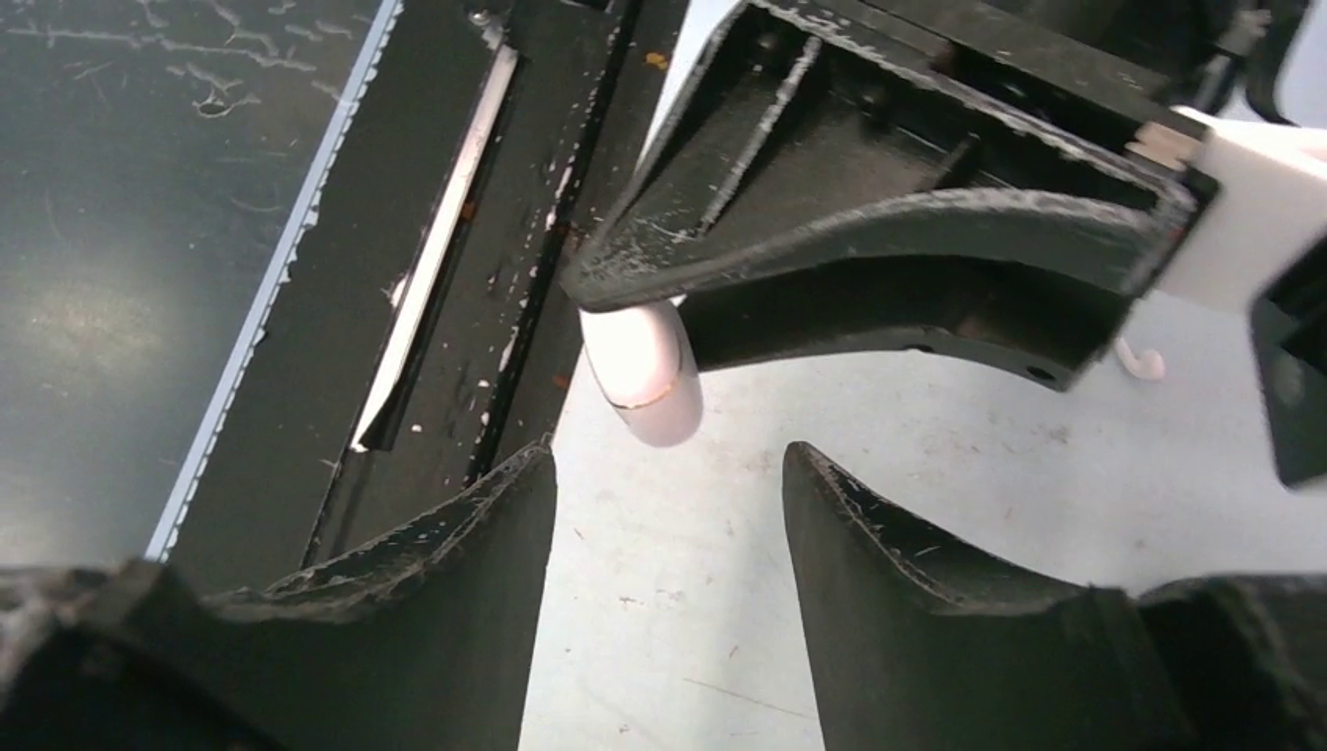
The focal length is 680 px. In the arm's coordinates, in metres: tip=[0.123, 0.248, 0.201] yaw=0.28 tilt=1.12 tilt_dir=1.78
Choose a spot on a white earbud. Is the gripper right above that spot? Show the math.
White earbud: at (637, 344)
Spot straight below the gripper: (621, 500)
Offset right in the picture ≈ -0.005 m (as if seen from straight overhead; perspective puts the point's pixel right of the landing spot)
Offset up in the picture ≈ 0.030 m
Picture right, in the arm's axes = (cos(yaw), sin(yaw)) = (cos(0.28), sin(0.28)) = (0.961, 0.276)
Picture up, in the arm's axes = (-sin(yaw), cos(yaw)) = (-0.276, 0.961)
Move = offset right * picture right + offset up * picture up = -0.005 * (0.961, 0.276) + 0.030 * (-0.276, 0.961) = (-0.013, 0.027) m
Goal = tip + move = (0.123, 0.248) + (-0.013, 0.027) = (0.110, 0.275) m
Length of the move = sqrt((-0.013)^2 + 0.027^2) = 0.030 m
Lined up (within 0.02 m)? 0.030 >= 0.02, so no
